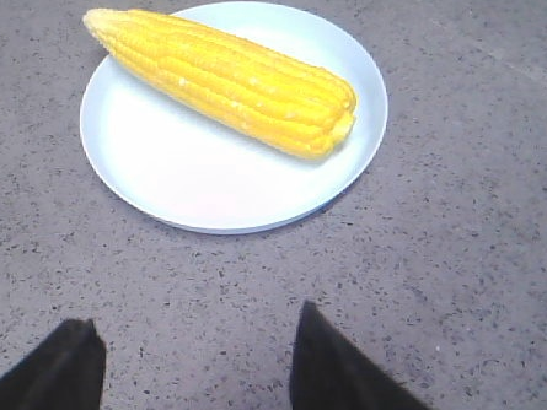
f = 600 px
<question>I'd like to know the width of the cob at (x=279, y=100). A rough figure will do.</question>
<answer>48 mm</answer>
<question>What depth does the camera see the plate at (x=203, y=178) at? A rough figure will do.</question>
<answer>Approximately 353 mm.</answer>
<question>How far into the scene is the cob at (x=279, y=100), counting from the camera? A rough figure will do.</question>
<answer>Maybe 329 mm.</answer>
